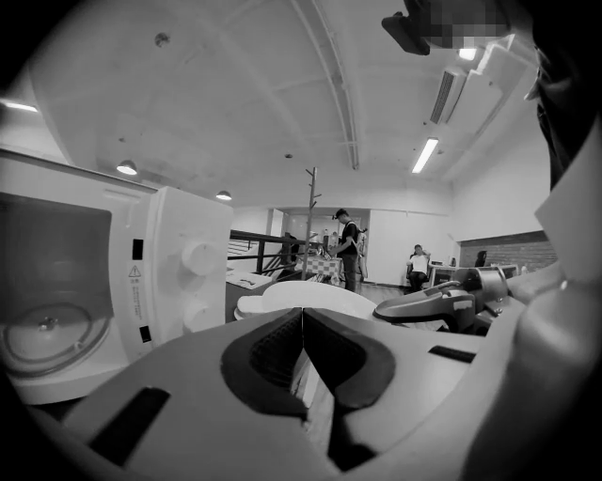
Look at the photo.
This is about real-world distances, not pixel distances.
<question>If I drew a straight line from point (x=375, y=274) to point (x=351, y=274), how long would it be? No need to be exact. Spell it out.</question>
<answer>six feet</answer>
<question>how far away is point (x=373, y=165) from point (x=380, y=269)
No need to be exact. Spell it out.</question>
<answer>ten feet</answer>
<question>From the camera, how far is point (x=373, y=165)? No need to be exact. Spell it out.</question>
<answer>twelve feet</answer>
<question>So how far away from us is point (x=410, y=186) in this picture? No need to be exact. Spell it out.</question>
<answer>eleven feet</answer>
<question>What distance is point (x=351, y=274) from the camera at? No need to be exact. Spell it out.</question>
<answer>eight feet</answer>
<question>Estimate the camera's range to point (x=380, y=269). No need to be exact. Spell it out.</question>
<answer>twelve feet</answer>
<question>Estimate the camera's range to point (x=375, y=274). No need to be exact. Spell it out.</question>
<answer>twelve feet</answer>
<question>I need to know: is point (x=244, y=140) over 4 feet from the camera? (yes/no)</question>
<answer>yes</answer>
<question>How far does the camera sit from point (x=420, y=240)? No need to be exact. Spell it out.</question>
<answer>ten feet</answer>
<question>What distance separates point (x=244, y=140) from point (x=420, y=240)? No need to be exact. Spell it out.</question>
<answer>eighteen feet</answer>
